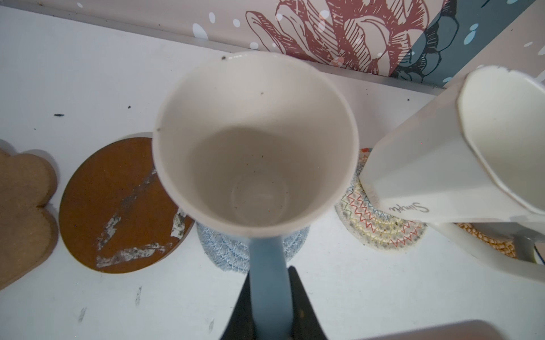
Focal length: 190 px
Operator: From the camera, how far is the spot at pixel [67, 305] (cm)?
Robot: 14.9 cm
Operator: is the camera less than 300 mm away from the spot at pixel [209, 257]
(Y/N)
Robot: Y
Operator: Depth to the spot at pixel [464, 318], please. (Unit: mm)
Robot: 183 mm
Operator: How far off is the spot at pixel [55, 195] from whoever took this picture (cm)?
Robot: 16.9 cm
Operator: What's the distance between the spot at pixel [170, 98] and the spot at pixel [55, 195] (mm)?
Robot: 181 mm
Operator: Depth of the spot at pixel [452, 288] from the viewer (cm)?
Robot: 19.0 cm
